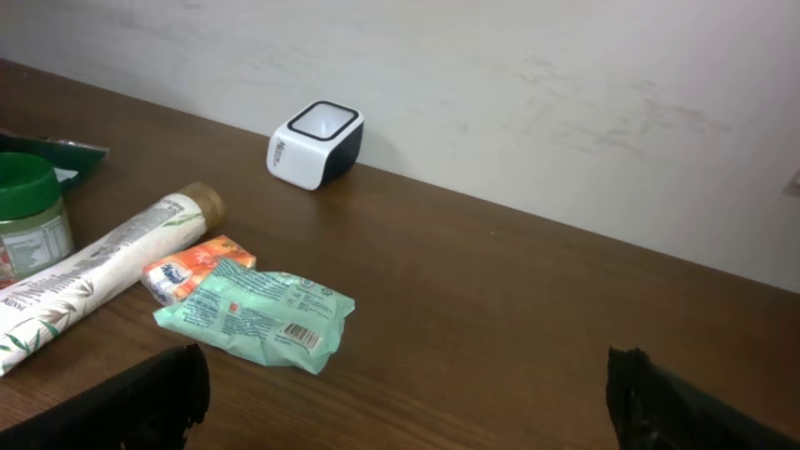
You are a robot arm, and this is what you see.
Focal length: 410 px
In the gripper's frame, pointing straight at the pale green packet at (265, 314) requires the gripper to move down.
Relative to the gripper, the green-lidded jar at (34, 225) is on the left.
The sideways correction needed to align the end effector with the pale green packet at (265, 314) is 9.5 cm to the left.
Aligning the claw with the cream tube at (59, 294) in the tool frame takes 23.1 cm to the left and 8.7 cm down.
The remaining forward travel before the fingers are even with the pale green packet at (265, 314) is 16.4 cm.
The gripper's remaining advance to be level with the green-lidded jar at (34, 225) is 20.1 cm.
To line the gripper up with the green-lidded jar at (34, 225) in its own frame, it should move 27.4 cm to the left and 5.6 cm down.
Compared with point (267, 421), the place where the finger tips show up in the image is higher.
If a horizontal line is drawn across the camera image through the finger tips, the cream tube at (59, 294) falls above it.
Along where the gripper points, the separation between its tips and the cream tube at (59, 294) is 15.6 cm.
